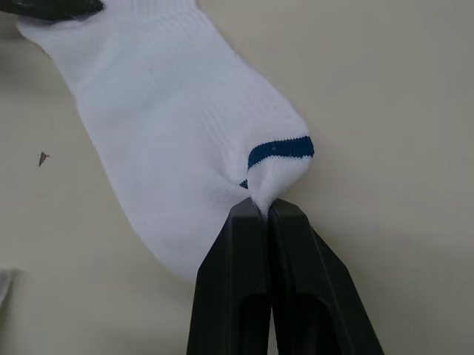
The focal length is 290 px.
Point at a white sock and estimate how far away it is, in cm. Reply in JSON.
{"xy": [187, 126], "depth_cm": 11.7}
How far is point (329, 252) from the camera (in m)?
0.067
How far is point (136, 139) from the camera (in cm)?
12.1
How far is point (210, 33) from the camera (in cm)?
14.3
